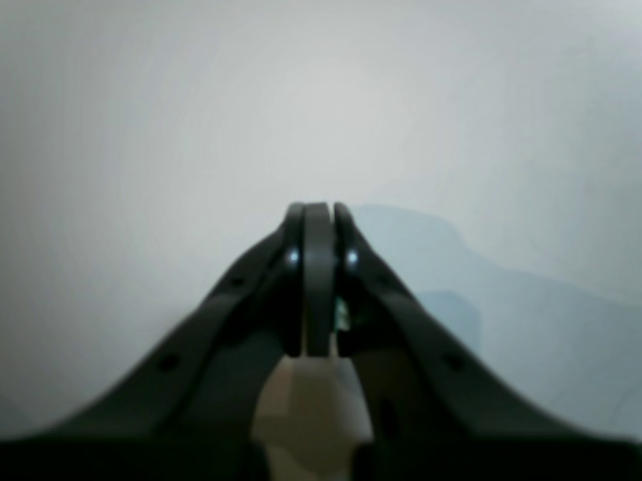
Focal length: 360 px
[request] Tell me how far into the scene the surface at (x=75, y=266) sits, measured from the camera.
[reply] 24.9 cm
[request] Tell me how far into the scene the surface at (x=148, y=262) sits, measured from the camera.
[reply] 21.7 cm
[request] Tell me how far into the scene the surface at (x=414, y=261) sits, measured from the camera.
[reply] 14.6 cm
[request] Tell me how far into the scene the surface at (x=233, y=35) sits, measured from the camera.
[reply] 15.8 cm
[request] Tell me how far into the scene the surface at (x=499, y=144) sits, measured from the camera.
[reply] 12.3 cm
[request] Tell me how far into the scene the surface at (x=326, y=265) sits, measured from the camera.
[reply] 9.4 cm
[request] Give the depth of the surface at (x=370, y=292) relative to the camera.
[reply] 8.2 cm
